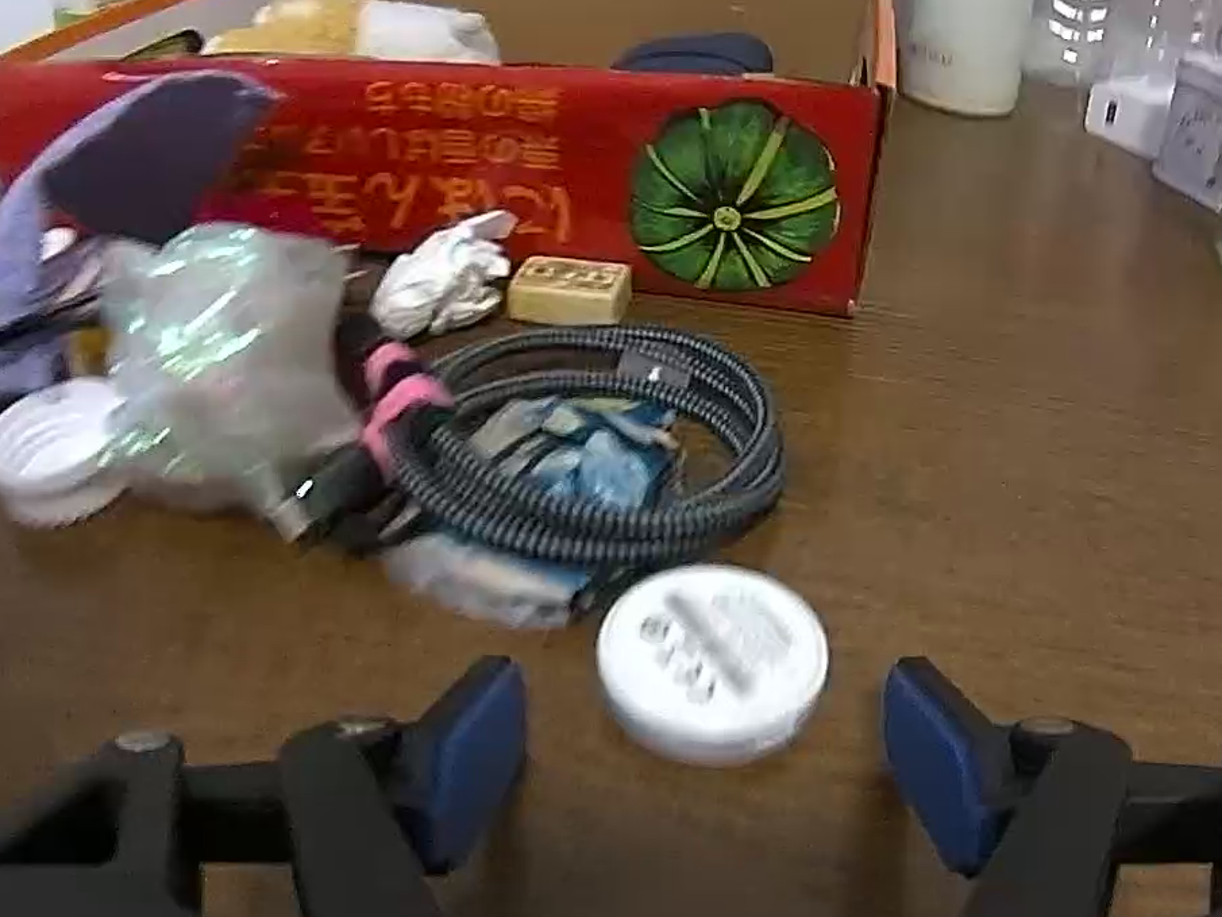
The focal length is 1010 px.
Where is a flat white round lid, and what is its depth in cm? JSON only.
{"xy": [713, 663], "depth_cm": 17.3}
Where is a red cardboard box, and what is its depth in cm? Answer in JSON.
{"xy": [434, 143], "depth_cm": 27.5}
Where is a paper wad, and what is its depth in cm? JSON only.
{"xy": [440, 278], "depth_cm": 26.2}
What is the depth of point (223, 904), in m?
0.13
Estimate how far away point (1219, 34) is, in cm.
50.2
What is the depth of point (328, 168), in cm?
28.6
